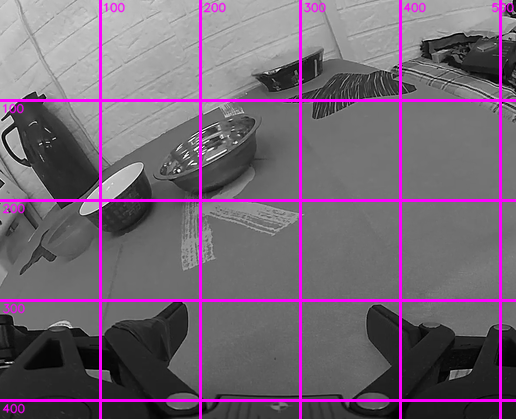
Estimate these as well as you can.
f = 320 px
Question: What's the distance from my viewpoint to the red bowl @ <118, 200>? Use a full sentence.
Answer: Relative to the camera, the red bowl @ <118, 200> sits at a depth of 36.2 cm.

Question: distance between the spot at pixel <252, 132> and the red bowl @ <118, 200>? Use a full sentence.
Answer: The vector from the spot at pixel <252, 132> to the red bowl @ <118, 200> has a length of 17.6 cm.

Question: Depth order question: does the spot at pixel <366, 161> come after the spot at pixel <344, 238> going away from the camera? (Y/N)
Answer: Y

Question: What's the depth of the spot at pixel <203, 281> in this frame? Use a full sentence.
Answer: The spot at pixel <203, 281> lies at roughly 25.6 cm from the camera.

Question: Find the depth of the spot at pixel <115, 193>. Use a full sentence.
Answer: The scene depth at the spot at pixel <115, 193> is 44.0 cm.

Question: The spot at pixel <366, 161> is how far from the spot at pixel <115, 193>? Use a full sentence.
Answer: The distance from the spot at pixel <115, 193> to the spot at pixel <366, 161> is 34.3 cm.

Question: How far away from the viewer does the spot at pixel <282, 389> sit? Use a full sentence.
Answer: The image puts the spot at pixel <282, 389> at a depth of 15.5 cm.

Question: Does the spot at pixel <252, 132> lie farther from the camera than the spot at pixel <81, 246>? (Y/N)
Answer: N

